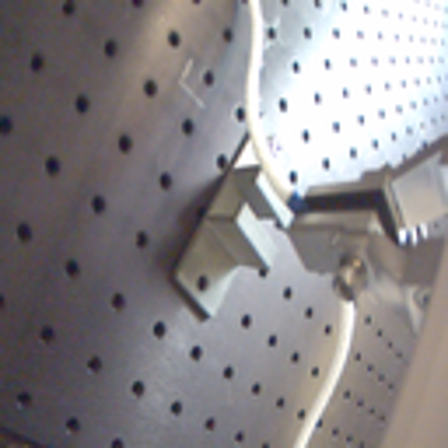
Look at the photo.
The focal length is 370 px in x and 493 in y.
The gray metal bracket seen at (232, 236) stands one inch high.
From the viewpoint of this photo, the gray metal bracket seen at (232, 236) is seven inches away.
